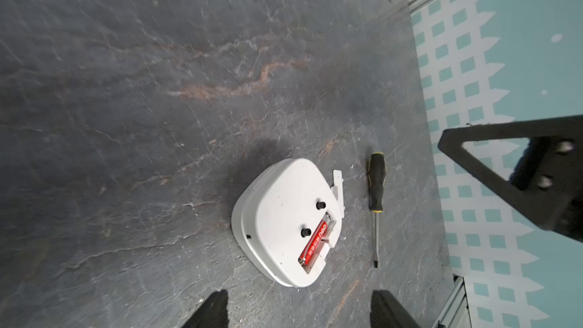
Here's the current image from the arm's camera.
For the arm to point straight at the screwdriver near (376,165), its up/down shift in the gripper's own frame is 5cm down.
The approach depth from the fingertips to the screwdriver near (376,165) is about 24cm.
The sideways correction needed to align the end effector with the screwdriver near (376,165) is 12cm right.
